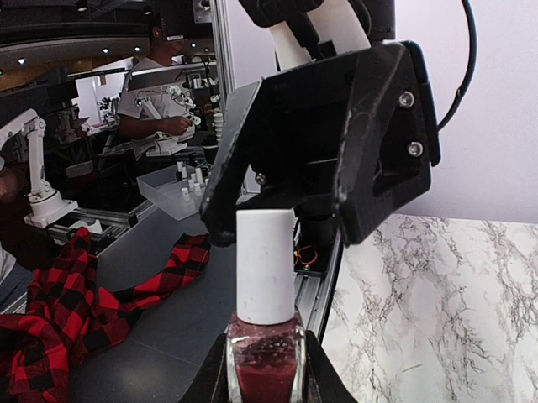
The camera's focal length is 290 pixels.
[request] The white cap at [266, 293]: how wide? (Unit: centimeters)
[reply] Around 1.4 cm
[request] how far is the bottle at [266, 342] from the white cap at [266, 293] in real life
(Unit: centimeters)
[reply] Around 1.3 cm
